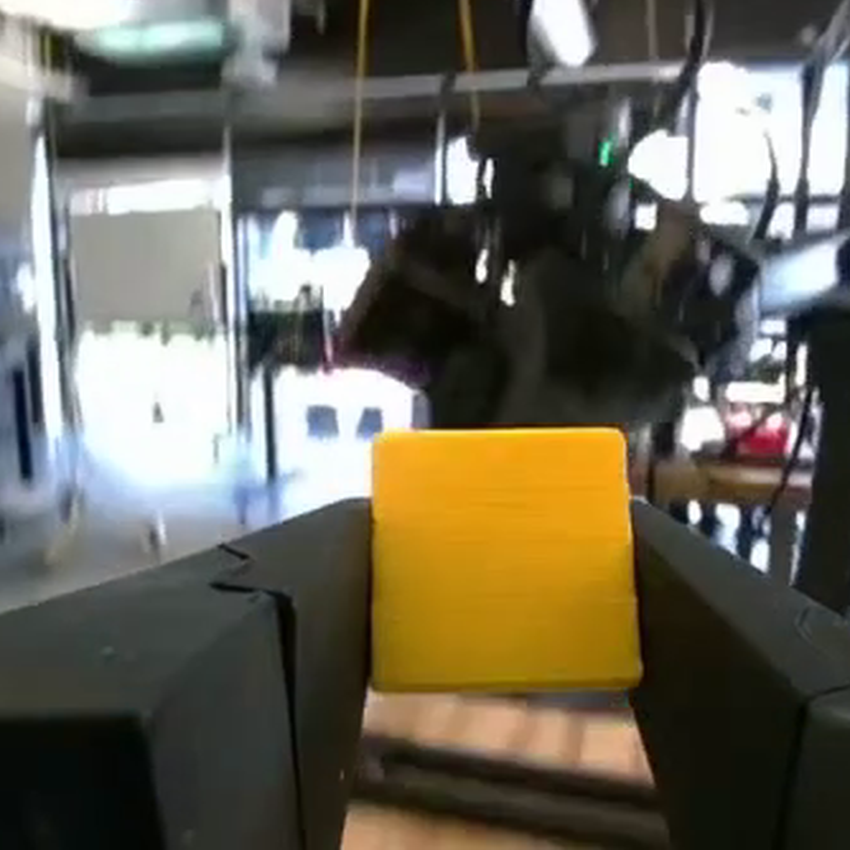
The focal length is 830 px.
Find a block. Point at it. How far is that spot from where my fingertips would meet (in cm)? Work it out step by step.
Where the fingertips would meet: pixel (489, 544), depth ≈ 11.0 cm
Block: pixel (500, 561), depth ≈ 9.2 cm
Forward = object depth − fingertip depth = 9.2 − 11.0 = -1.8 cm
Right of the fingertips ≈ 0.0 cm
Down from the fingertips ≈ -0.1 cm
Straight-line distance = √(forward² + right² + down²) = √((-1.8)² + 0.0² + (-0.1)²) = 1.8 cm
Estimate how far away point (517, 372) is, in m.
0.281
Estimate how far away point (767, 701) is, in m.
0.064
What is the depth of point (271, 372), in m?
4.612
